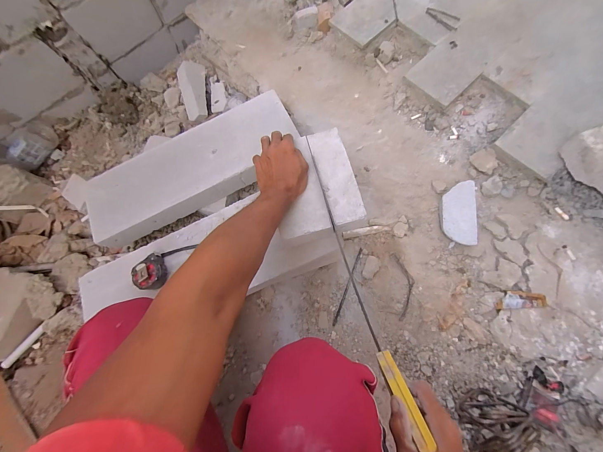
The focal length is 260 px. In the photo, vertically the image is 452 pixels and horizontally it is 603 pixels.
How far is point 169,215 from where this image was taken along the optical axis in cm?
70.2

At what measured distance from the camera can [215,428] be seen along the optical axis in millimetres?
371

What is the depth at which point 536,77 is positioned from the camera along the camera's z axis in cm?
67.3

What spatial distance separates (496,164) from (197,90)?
35.46 inches

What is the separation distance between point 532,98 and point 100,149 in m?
1.307

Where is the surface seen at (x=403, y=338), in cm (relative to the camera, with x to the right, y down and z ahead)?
(22.8, 25.1, 58.0)

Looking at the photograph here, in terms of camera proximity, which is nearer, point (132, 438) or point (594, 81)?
point (132, 438)

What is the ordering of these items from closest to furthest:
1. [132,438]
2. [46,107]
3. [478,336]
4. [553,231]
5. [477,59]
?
[132,438], [478,336], [553,231], [477,59], [46,107]

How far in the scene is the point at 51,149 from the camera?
2.843ft

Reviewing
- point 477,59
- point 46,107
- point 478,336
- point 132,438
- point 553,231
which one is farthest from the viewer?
point 46,107

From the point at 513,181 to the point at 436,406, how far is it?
23.05 inches

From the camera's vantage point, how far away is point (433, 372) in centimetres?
55.3

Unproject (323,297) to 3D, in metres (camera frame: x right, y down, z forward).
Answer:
(0.056, 0.179, 0.649)

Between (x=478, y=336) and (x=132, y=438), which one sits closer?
(x=132, y=438)

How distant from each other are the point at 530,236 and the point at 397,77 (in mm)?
556

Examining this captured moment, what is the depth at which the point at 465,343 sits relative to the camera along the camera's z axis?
1.830ft

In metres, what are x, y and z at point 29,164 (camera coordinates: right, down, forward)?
(-0.910, -0.207, 0.872)

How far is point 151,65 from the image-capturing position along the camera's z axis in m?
1.009

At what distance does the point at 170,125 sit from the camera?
88.0cm

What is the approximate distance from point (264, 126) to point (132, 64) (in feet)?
2.298

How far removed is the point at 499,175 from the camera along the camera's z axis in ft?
2.146

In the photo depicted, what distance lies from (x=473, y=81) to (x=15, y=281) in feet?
4.426
